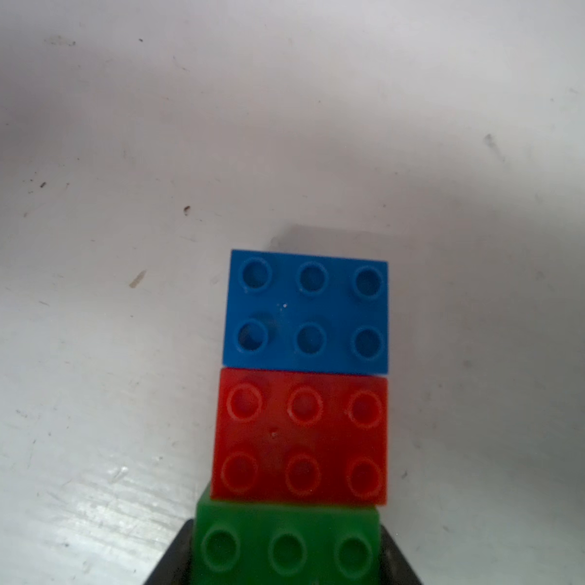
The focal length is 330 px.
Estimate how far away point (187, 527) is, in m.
0.075
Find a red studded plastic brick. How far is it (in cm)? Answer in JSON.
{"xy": [302, 438], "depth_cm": 7.7}
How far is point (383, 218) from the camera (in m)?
0.124
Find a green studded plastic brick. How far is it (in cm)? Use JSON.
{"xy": [287, 555], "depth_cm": 7.1}
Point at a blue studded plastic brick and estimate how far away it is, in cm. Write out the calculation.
Location: (307, 311)
Edge pixels: (227, 308), (388, 319)
Size in pixels = √((388 - 227)² + (319 - 308)²) = 161 px
Real size ≈ 4.1 cm
Depth = focal length · real size / size in pixels = 330 · 4.1 / 161 = 8.4 cm
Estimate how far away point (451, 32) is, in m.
0.128
